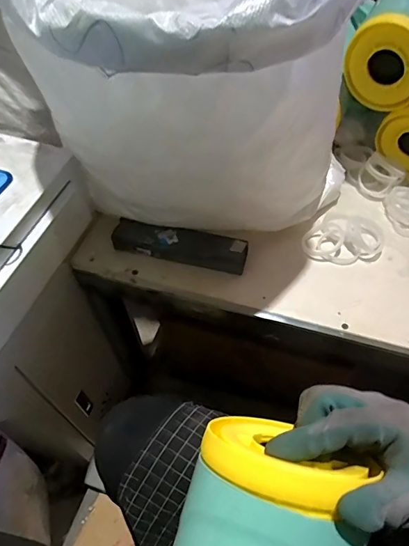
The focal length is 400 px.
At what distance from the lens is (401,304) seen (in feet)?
1.89

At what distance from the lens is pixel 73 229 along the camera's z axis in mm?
597

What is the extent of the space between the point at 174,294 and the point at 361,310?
27.7cm

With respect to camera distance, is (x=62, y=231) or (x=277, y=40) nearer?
(x=277, y=40)

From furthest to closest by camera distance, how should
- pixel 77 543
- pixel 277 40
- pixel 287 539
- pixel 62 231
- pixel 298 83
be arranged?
pixel 77 543, pixel 62 231, pixel 298 83, pixel 277 40, pixel 287 539

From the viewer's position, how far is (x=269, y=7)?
348 mm

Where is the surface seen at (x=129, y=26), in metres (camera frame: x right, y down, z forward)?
(-0.055, -0.188, 0.364)

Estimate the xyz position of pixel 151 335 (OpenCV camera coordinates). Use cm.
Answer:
(-14.6, 20.0, 118.1)

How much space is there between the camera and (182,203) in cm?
53.5

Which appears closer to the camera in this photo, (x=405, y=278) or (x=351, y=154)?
(x=405, y=278)

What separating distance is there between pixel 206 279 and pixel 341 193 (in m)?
0.32

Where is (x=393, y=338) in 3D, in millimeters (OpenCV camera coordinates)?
(274, 98, 536)

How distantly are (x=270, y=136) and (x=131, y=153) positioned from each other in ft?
0.51

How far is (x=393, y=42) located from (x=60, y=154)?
517 millimetres

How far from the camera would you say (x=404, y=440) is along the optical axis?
23.7cm

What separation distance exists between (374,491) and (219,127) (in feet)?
1.19

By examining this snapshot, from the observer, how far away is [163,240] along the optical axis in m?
0.61

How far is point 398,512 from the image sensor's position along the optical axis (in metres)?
0.20

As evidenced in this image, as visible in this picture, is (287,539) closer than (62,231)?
Yes

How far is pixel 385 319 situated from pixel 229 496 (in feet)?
1.38

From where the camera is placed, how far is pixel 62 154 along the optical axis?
595mm

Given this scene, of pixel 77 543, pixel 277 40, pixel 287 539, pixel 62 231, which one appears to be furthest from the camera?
pixel 77 543

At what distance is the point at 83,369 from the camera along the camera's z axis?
2.442 ft
